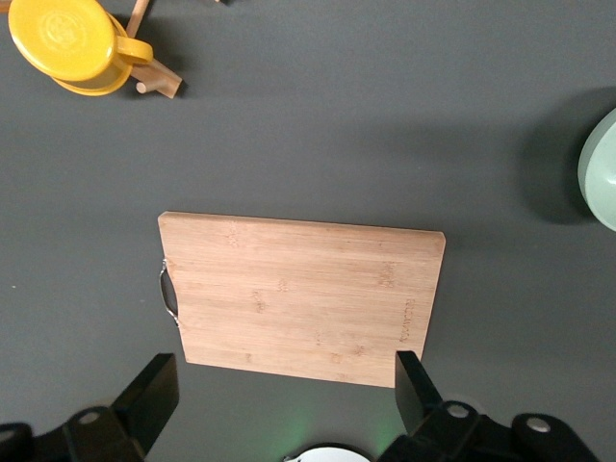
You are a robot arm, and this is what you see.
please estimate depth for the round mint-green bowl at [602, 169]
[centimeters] 35.2 centimeters
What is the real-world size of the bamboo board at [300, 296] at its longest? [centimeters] 35.1 centimeters
